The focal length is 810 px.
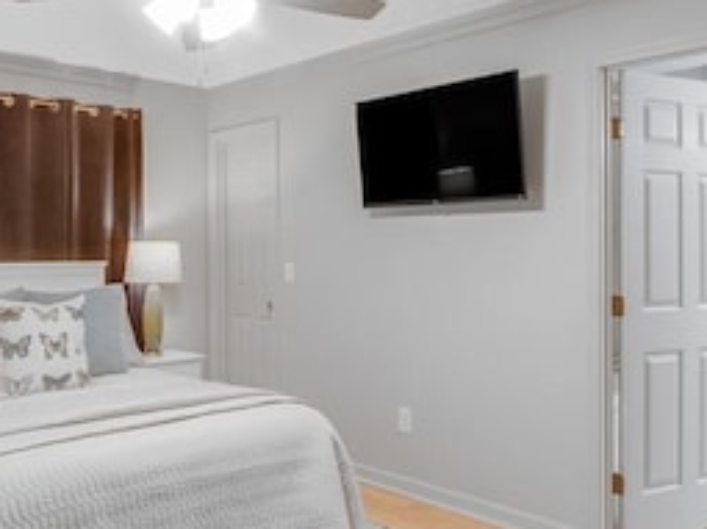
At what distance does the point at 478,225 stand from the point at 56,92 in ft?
8.22

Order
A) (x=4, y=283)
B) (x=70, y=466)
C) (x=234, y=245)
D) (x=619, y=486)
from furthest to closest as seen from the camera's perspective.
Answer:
(x=234, y=245)
(x=4, y=283)
(x=619, y=486)
(x=70, y=466)

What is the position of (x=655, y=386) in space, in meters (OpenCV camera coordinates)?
(1.27, 0.52, 3.52)

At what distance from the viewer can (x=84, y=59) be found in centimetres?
440

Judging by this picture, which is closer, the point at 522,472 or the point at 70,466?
the point at 70,466

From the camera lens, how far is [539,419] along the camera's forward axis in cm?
361

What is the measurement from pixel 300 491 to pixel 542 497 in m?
1.29

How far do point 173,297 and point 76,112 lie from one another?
129 cm

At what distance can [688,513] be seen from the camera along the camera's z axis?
363 cm

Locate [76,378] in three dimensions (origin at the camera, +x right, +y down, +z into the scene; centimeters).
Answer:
(-120, 49, 338)

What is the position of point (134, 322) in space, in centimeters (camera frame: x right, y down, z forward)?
(-133, 35, 477)

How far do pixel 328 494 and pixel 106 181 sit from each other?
8.49 feet

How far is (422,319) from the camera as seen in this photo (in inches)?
160

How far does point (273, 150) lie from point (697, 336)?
2.53 m

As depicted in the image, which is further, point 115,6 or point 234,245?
point 234,245

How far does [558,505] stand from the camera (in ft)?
11.6

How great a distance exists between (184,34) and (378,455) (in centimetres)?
249

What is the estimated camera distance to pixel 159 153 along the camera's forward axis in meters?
5.00

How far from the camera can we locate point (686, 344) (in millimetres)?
3629

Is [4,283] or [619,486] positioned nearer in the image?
[619,486]

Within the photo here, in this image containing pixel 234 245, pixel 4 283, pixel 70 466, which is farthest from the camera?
pixel 234 245

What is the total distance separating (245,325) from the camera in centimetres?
508

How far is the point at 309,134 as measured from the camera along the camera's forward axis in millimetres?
4608
